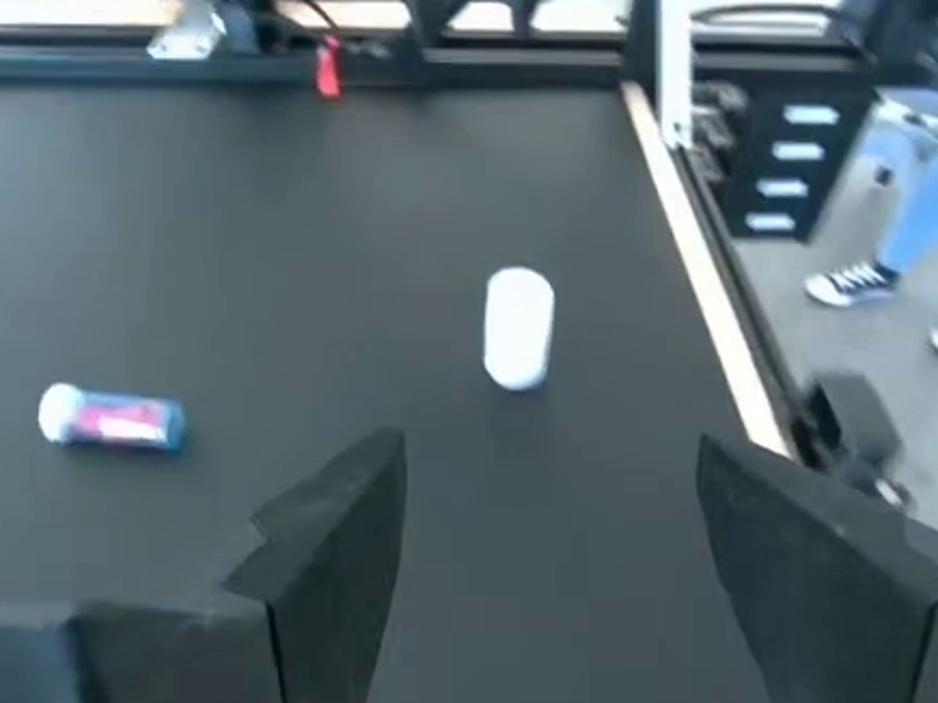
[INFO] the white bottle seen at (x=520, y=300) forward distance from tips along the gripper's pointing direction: 24.1 centimetres
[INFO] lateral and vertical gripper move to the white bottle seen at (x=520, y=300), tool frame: 0.4 centimetres right; 4.8 centimetres down
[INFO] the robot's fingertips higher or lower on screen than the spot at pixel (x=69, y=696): higher
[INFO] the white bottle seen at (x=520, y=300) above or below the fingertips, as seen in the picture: above
